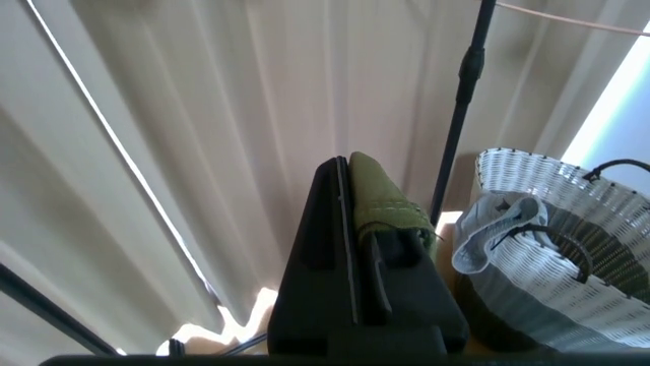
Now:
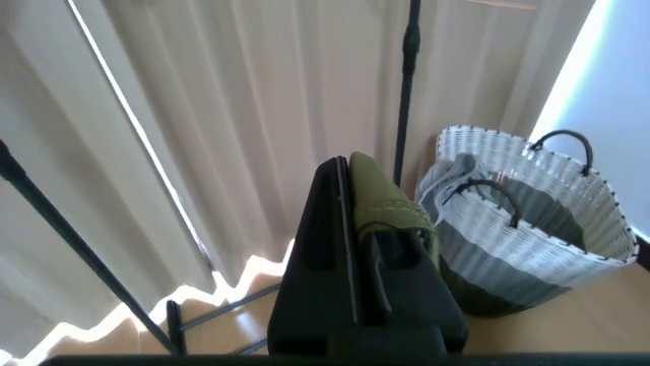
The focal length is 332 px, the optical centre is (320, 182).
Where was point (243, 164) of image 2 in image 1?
[257, 200]
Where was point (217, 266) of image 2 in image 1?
[225, 304]
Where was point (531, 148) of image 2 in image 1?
[585, 177]
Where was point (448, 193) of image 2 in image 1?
[499, 237]
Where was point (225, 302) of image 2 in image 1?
[235, 340]
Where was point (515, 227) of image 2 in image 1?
[583, 282]
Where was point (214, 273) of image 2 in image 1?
[221, 310]
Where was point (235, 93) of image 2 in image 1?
[250, 122]
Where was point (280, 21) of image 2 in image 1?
[308, 38]
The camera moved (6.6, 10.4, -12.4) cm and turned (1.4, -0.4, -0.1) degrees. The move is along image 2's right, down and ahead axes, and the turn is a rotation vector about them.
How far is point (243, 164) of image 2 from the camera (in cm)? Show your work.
Same point in image 1: (257, 200)
Lens distortion: small
Without the rotation = (257, 200) rotated by (-1.4, 0.4, 0.1) degrees = (259, 208)
Parallax in y = 208 - 164 = 44 px
Pixels from centre = 208 - 182 = 26 px
Depth = (focal length * move down - pixels from centre * move ahead) / parallax = (332 * 10.4 - 26 * (-12.4)) / 44 = (3452.8 - (-322.4)) / 44 = 3775.2 / 44 = 85.8 cm
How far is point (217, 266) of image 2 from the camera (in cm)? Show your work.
Same point in image 1: (225, 304)
Lens distortion: small
Without the rotation = (225, 304) rotated by (-1.4, 0.4, 0.1) degrees = (226, 313)
Parallax in y = 313 - 266 = 47 px
Pixels from centre = 313 - 182 = 131 px
Depth = (focal length * move down - pixels from centre * move ahead) / parallax = (332 * 10.4 - 131 * (-12.4)) / 47 = (3452.8 - (-1624.4)) / 47 = 5077.2 / 47 = 108.0 cm
